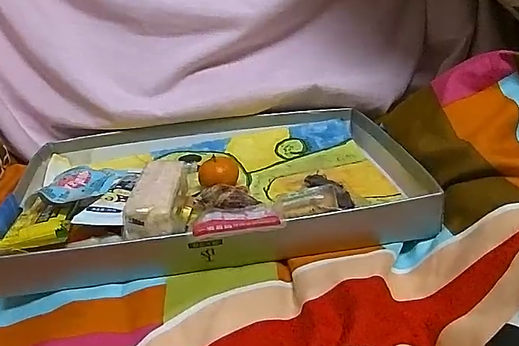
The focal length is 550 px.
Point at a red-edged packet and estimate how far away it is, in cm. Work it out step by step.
Location: (261, 217)
Endpoints: (192, 224), (279, 215)
Apparent size = √((279 − 192)² + (224 − 215)²) = 87 px
Actual size ≈ 6.1 cm
Distance from the camera = focal length × actual size ÷ apparent size = 550 × 6.1 ÷ 87 = 38.6 cm
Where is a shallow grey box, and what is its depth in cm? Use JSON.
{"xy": [414, 217], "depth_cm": 38.2}
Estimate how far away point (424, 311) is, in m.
0.341
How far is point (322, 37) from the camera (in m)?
0.601
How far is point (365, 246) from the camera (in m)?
0.392
